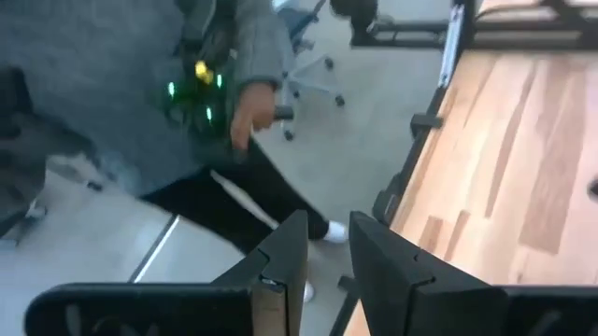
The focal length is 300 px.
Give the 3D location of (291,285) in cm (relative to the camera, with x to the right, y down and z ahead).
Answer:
(-0.2, 2.4, 6.3)

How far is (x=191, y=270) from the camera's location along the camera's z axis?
1.737 metres

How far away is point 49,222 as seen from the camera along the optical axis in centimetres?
257.3

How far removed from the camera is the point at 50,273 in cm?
222.7

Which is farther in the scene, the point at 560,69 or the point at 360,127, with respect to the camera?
the point at 360,127

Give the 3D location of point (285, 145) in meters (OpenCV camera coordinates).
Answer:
(-0.092, -0.153, 1.937)

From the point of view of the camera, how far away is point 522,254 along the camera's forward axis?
44.2 cm

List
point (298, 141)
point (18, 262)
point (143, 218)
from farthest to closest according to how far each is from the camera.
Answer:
point (18, 262) → point (143, 218) → point (298, 141)

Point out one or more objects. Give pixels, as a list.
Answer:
- person (103,75)

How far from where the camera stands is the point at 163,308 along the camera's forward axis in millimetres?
36

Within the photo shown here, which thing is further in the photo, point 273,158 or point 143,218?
point 143,218

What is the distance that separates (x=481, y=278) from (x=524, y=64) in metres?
0.440

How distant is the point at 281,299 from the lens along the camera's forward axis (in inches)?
2.09

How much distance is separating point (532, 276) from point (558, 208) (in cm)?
11.5

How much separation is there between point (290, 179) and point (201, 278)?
0.743m

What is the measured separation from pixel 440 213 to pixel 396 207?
0.073 metres

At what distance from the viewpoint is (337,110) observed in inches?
75.13

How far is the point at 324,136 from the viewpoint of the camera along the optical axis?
1845 mm
